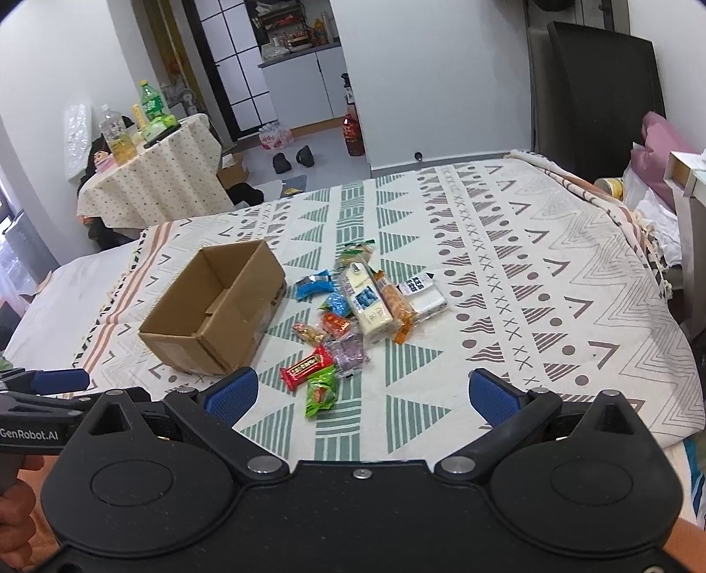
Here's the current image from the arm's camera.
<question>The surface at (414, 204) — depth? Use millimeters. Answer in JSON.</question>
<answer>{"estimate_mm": 649}</answer>
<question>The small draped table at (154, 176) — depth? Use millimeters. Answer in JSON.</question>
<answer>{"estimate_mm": 873}</answer>
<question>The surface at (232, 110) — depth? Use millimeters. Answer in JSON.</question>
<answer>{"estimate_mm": 2940}</answer>
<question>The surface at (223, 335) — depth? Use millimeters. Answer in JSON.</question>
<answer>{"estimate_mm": 385}</answer>
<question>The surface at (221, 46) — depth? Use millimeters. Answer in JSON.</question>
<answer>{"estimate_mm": 2394}</answer>
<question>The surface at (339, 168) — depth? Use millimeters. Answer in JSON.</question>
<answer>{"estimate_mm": 1985}</answer>
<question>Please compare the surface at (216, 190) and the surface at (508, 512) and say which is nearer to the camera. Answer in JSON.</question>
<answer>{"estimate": "surface at (508, 512)"}</answer>
